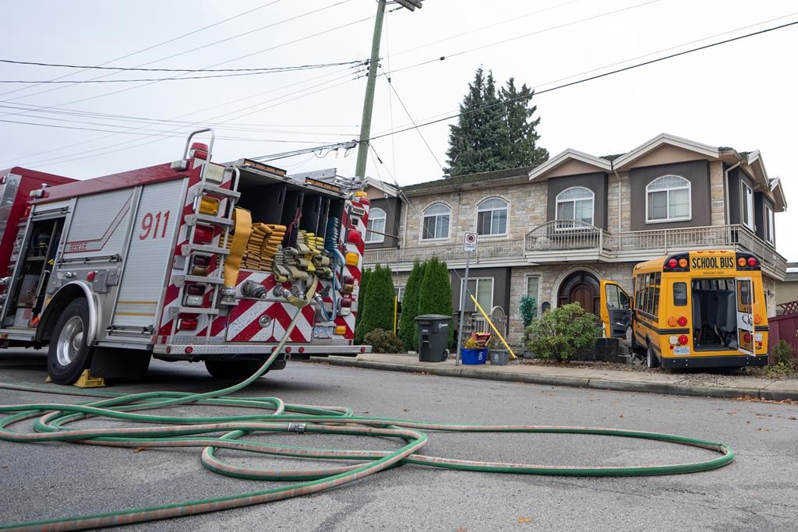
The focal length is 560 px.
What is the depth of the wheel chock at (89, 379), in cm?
662.1
